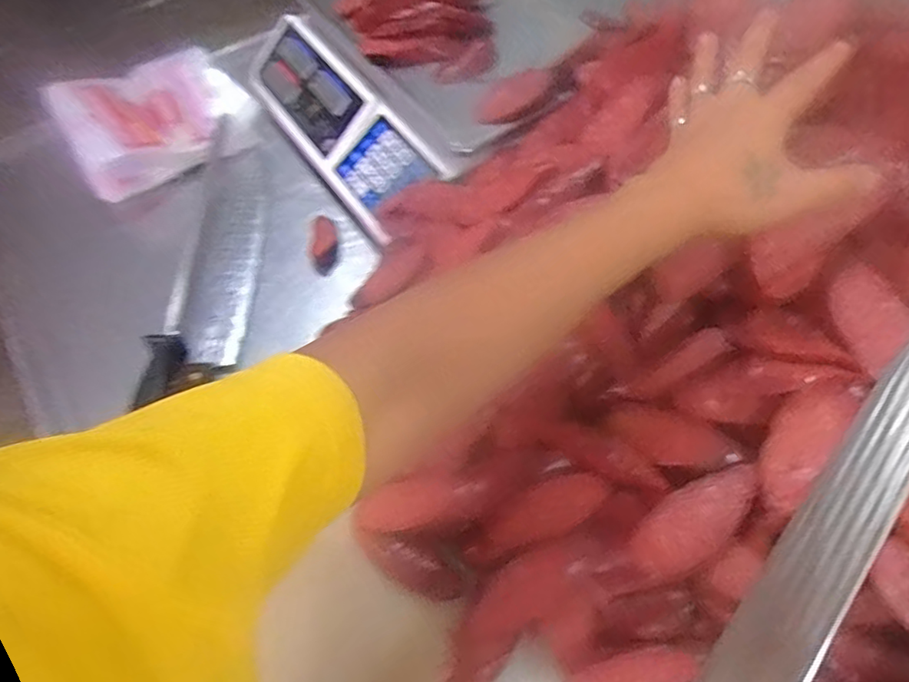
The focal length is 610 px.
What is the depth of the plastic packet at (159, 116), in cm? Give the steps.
Endpoints: (80, 171), (241, 85)
Physical span ~ 20.3 cm
Apparent span = sqrt((241 - 80)**2 + (171 - 85)**2) = 183 px
Distance from the camera = focal length * physical span / apparent span = 610 * 20.3 / 183 = 67.7 cm
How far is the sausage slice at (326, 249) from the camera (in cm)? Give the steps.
Endpoints: (324, 215), (324, 276)
Physical span ~ 6.2 cm
Apparent span = 276 - 215 = 61 px
Distance from the camera = focal length * physical span / apparent span = 610 * 6.2 / 61 = 62.0 cm
